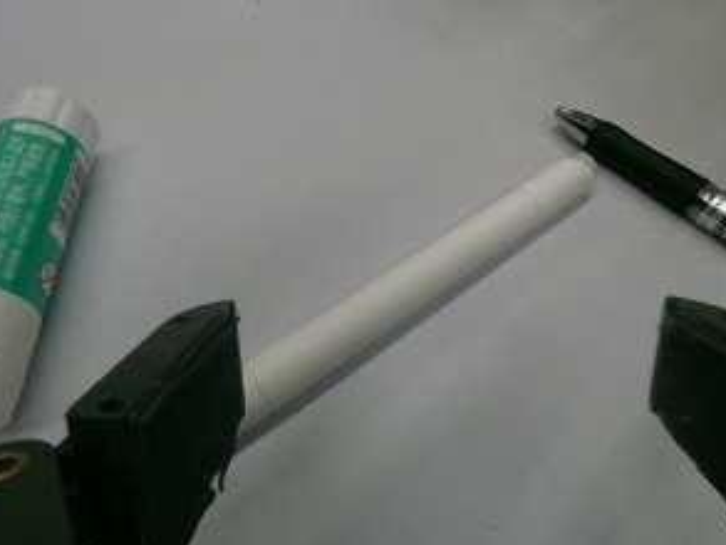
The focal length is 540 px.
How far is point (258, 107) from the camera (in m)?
0.192
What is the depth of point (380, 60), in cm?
20.9
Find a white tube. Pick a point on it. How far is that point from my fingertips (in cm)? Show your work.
Where the fingertips would meet: at (435, 333), depth ~ 11.4 cm
White tube: at (303, 357), depth ~ 12.5 cm
Forward = object depth - fingertip depth = 12.5 - 11.4 = 1.1 cm
Right of the fingertips ~ -3.0 cm
Down from the fingertips ~ 0.7 cm
Straight-line distance = sqrt(forward**2 + right**2 + down**2) = sqrt(1.1**2 + (-3.0)**2 + 0.7**2) = 3.3 cm
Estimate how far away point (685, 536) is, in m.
0.113
